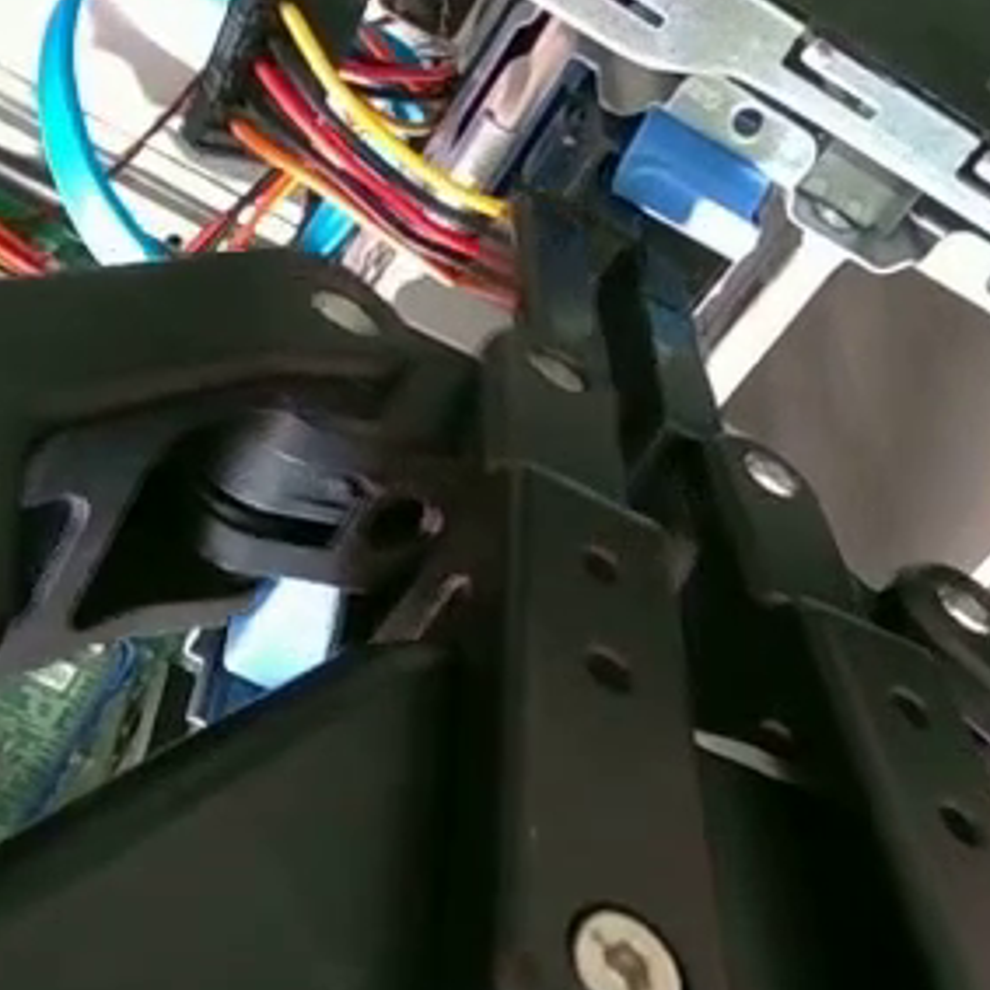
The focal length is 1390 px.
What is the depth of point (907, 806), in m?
0.084
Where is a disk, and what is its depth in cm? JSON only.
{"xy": [687, 169], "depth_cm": 15.1}
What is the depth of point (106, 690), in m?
0.384
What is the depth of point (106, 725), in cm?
37.3
